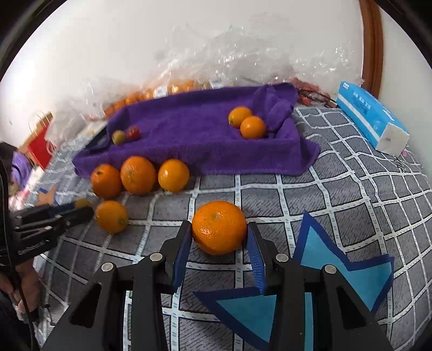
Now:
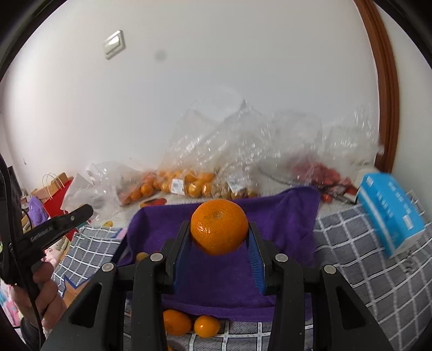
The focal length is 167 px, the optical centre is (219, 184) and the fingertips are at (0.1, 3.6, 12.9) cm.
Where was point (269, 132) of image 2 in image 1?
[251, 40]
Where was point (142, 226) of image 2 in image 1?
[123, 120]
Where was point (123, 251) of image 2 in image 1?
[101, 138]
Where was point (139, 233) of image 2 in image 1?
[119, 124]
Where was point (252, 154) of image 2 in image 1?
[233, 55]
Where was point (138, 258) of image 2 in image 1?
[113, 139]
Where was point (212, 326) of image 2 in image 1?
[180, 174]
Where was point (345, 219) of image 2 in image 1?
[323, 111]
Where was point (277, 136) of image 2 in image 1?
[258, 43]
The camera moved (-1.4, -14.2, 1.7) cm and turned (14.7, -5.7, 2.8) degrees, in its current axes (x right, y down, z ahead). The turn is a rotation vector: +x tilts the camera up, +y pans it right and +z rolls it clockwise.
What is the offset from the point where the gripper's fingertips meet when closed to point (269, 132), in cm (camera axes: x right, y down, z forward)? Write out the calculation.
In image 1: (251, 40)
Lens distortion: too large to triangulate
Depth by eye: about 30.4 cm
Right of the camera: about 9.8 cm
Down from the camera: about -10.1 cm
Offset = (right, down, depth) - fingertips = (9.8, -10.1, 30.4) - (0.1, 3.6, 12.9) = (9.7, -13.7, 17.5) cm
Would closing now pinch that exact spot? no
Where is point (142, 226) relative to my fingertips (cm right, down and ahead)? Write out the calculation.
In image 1: (123, 120)
Lens distortion: too large to triangulate
Depth by eye: about 33.0 cm
Right of the camera: about -16.9 cm
Down from the camera: about 9.4 cm
Offset = (right, down, depth) - fingertips = (-16.9, 9.4, 33.0) - (0.1, 3.6, 12.9) = (-17.0, 5.8, 20.1) cm
Would closing now pinch that exact spot? no
